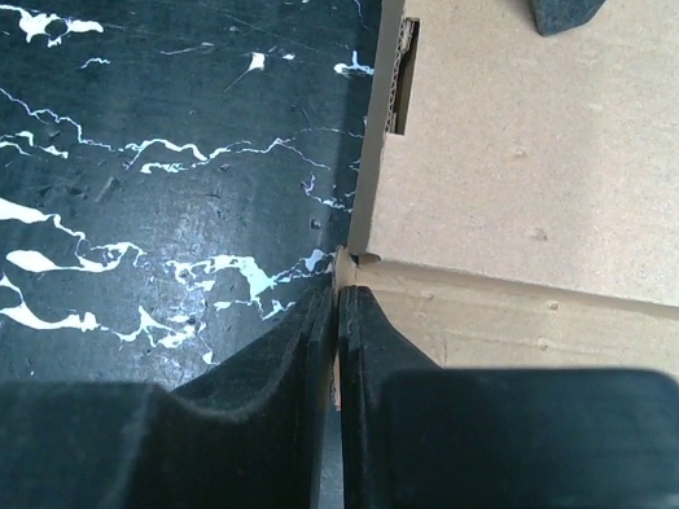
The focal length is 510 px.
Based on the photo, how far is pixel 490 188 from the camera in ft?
0.411

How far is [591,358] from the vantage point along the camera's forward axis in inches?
5.58

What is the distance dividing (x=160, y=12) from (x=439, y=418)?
180mm

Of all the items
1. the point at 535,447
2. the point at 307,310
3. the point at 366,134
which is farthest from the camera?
the point at 366,134

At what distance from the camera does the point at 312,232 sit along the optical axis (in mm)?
176

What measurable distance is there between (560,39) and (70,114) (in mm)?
154

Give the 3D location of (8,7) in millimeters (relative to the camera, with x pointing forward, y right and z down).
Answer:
(170, -110, -82)

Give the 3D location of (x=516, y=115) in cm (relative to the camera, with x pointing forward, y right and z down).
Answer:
(12.5, 4.5, -3.5)

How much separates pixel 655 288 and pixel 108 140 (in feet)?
0.564

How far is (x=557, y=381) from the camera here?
0.034 metres

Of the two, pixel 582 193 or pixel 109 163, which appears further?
pixel 109 163

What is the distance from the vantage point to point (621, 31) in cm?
12.8

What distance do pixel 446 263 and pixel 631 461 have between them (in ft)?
0.315

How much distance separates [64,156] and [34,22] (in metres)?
0.046

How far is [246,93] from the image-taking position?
0.573ft

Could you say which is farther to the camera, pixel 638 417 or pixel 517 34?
pixel 517 34

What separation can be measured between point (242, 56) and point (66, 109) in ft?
0.200

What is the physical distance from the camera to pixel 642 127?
128 mm

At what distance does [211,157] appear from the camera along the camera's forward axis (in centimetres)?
17.4

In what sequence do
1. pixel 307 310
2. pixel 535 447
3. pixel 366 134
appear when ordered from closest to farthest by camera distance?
pixel 535 447 → pixel 307 310 → pixel 366 134

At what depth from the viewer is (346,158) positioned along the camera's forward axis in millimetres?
177

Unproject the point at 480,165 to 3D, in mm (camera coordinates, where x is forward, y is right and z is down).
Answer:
(125, 35, -22)
